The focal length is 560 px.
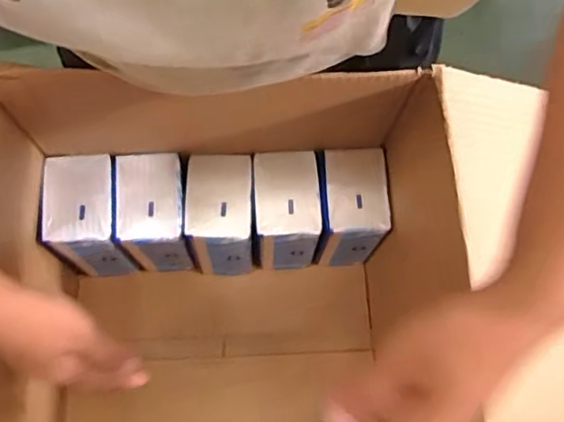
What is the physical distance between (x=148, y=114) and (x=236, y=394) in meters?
0.316

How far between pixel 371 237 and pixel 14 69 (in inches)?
14.01

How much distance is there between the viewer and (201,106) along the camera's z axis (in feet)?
1.661

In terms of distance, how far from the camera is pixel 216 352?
63.1cm

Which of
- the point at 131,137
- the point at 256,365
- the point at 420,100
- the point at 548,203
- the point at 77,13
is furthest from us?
the point at 256,365

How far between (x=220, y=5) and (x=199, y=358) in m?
0.494

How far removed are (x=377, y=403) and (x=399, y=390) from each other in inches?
0.51

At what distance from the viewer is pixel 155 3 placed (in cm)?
19.9

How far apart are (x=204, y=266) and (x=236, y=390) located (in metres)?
0.141

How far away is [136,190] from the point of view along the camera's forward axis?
0.543 meters

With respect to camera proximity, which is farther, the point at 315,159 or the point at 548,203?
the point at 315,159

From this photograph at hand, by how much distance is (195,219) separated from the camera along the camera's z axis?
1.761ft

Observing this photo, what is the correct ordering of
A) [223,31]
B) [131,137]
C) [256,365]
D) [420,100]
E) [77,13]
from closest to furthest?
1. [77,13]
2. [223,31]
3. [420,100]
4. [131,137]
5. [256,365]

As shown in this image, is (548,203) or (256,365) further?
(256,365)

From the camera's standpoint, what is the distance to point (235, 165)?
1.831 feet

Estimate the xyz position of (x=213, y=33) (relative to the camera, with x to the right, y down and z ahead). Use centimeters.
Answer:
(-2.8, -7.2, 22.4)

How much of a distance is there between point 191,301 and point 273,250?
134 millimetres

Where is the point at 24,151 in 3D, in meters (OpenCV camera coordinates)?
(-0.236, -0.055, 0.510)

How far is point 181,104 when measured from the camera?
1.650 ft

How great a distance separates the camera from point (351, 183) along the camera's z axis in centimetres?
55.5

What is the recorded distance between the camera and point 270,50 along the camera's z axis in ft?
0.791

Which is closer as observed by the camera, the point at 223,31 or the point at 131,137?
the point at 223,31

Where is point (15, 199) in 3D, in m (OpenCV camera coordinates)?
(-0.234, -0.010, 0.490)
